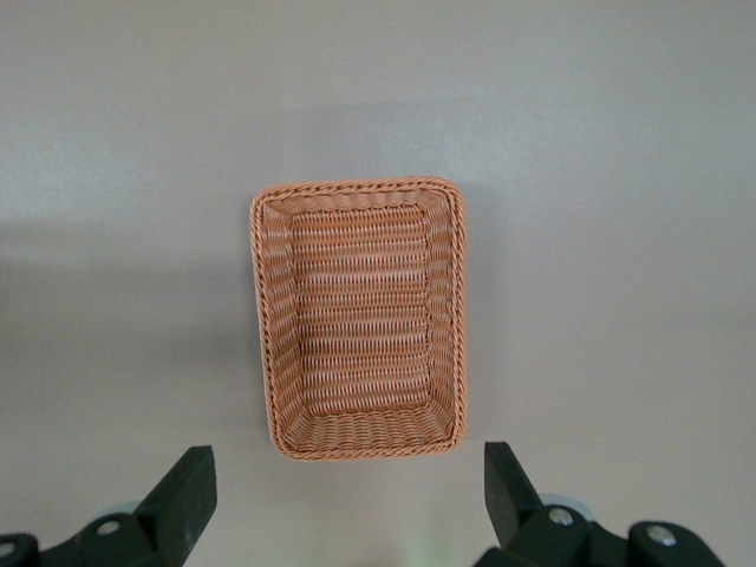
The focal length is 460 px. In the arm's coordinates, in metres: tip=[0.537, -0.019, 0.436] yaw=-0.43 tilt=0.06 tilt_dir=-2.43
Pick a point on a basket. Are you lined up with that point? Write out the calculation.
Basket: pixel (358, 260)
Going straight down, the gripper lands at: (377, 275)
Error right in the image ≈ -0.023 m
Error up in the image ≈ 0.020 m
Image right, in the arm's axes = (cos(yaw), sin(yaw)) = (cos(-0.43), sin(-0.43)) = (0.909, -0.417)
Image up, in the arm's axes = (-sin(yaw), cos(yaw)) = (0.417, 0.909)
Move = error right × image right + error up × image up = -0.023 × (0.909, -0.417) + 0.020 × (0.417, 0.909) = (-0.013, 0.028) m
Target = tip + move = (0.537, -0.019) + (-0.013, 0.028) = (0.524, 0.009) m
Distance to move = √((-0.013)² + 0.028²) = 0.031 m
Lined up (within 0.02 m)? 0.031 ≥ 0.02, so no
